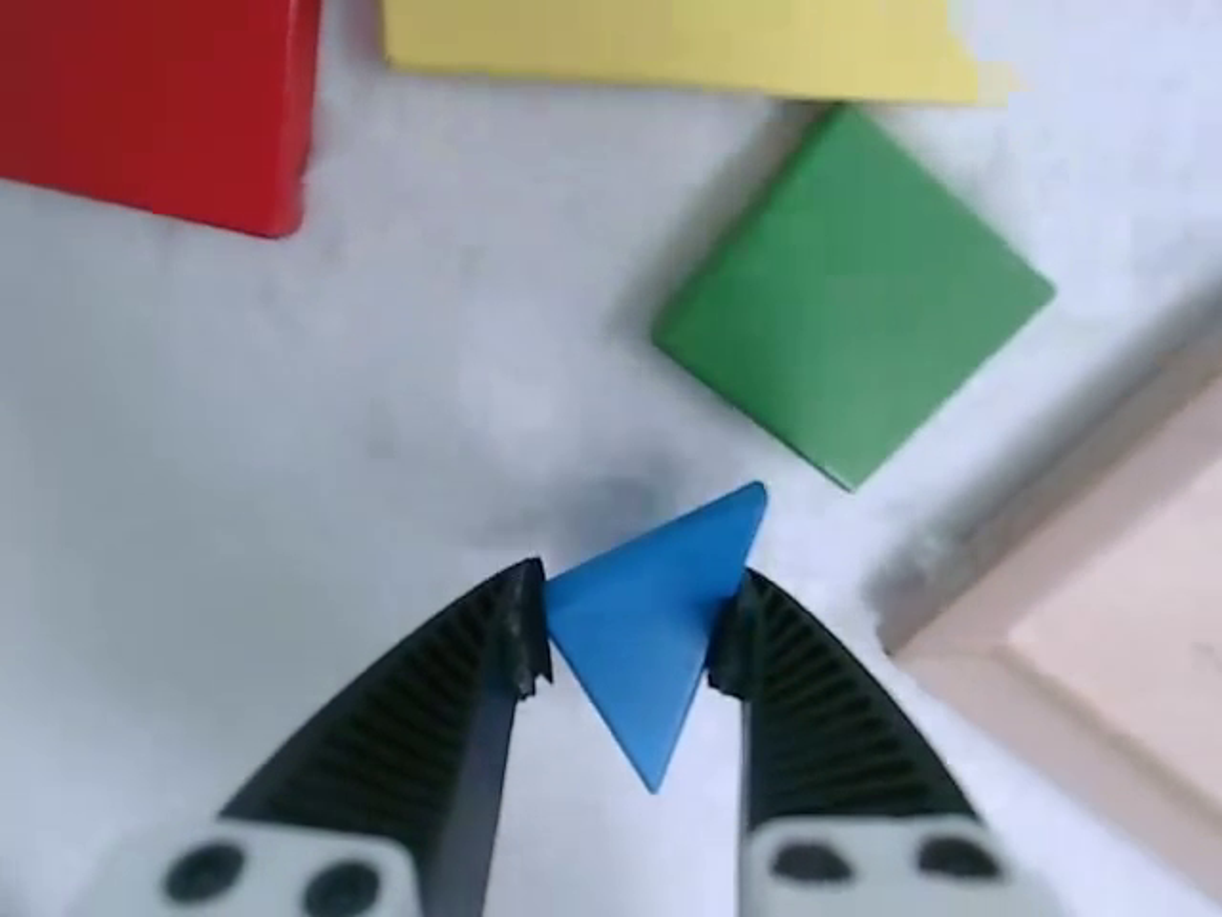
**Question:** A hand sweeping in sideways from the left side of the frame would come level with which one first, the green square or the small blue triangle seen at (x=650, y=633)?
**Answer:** the small blue triangle

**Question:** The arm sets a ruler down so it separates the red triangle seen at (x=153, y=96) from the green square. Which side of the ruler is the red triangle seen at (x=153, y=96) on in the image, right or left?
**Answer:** left

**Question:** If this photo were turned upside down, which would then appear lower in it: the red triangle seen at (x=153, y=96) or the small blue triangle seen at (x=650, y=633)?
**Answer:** the red triangle

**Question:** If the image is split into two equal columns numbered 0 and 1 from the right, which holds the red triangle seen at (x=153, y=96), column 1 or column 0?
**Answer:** column 1

